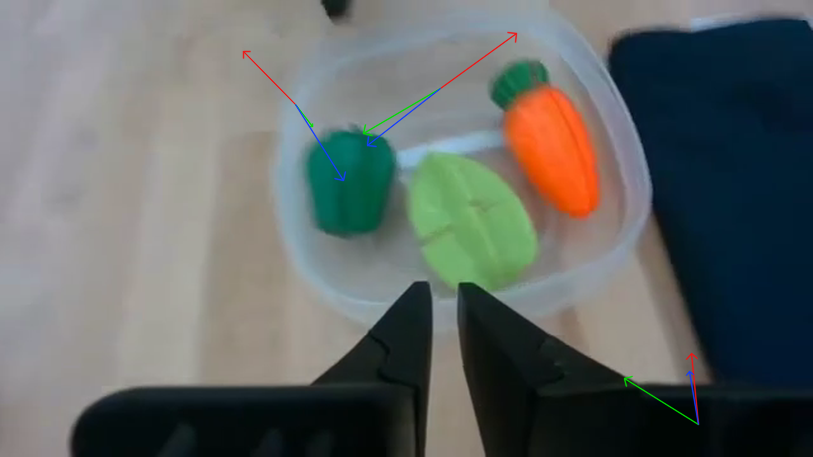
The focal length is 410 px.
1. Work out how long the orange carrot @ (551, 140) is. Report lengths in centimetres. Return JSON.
{"answer_cm": 9}
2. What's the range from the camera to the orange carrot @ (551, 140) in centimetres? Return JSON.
{"answer_cm": 20}
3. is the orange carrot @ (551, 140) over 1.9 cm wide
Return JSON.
{"answer": true}
